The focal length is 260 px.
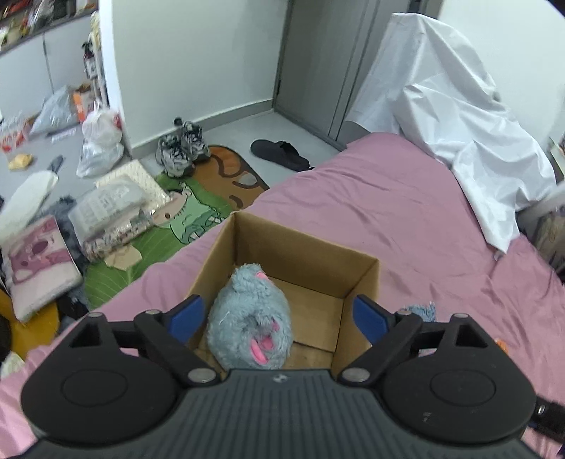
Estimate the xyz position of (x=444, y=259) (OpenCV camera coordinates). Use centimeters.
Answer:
(27.3, 4.0, 37.2)

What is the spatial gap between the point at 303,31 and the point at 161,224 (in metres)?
1.213

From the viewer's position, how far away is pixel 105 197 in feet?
2.818

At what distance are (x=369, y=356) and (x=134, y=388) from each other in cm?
6.4

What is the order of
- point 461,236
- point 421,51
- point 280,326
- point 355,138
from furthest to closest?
1. point 355,138
2. point 421,51
3. point 461,236
4. point 280,326

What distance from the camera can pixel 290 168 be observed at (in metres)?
1.177

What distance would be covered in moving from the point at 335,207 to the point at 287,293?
0.556 ft

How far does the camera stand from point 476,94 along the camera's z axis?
55.5cm

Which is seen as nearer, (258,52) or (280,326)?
(280,326)

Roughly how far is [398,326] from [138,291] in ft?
0.972

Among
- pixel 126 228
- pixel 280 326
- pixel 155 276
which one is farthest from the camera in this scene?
pixel 126 228

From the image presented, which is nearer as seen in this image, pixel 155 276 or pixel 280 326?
pixel 280 326

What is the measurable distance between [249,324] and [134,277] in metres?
0.691

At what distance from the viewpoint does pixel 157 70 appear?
2.908 ft

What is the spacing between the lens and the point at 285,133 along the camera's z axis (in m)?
1.393

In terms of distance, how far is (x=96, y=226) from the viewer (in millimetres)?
762

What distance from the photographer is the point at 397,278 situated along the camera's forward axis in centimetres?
33.4

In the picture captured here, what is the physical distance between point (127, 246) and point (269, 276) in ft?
2.352

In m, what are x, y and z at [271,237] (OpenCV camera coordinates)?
(-0.008, 0.002, 0.266)

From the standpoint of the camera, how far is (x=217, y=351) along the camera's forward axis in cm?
21.3

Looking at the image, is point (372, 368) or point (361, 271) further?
point (361, 271)

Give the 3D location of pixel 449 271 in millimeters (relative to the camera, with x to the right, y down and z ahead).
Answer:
(273, 58, 357)

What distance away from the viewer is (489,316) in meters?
0.309
